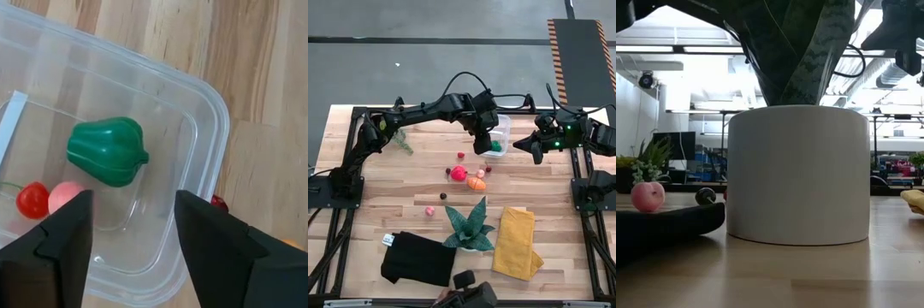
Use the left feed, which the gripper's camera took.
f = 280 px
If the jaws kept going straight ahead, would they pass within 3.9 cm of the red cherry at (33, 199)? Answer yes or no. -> no
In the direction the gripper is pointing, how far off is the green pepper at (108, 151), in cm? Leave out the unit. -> 7.7
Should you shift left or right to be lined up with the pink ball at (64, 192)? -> left
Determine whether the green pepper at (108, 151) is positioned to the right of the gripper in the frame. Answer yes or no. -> no
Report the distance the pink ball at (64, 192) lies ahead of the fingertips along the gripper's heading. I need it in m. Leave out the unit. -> 0.075
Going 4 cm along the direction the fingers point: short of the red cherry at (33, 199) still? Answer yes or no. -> yes
